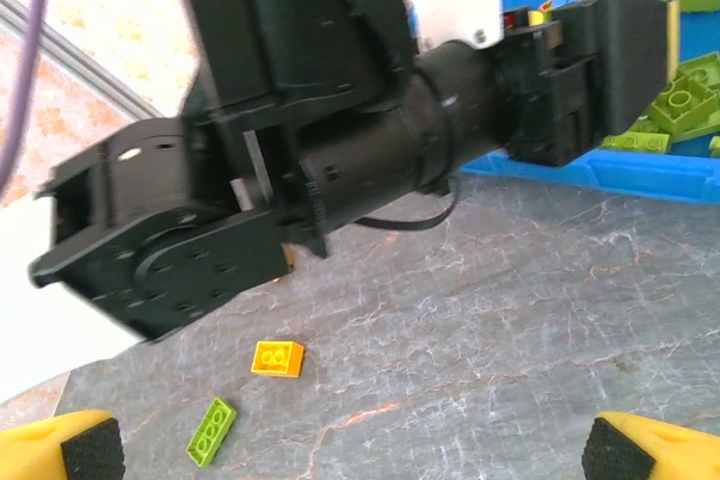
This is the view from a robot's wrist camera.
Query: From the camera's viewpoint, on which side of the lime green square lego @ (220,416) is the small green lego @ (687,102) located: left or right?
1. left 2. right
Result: 2.
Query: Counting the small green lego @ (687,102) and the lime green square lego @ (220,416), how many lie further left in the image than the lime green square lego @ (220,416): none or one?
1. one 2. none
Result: 2.
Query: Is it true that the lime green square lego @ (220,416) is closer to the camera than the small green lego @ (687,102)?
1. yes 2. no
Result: 2.
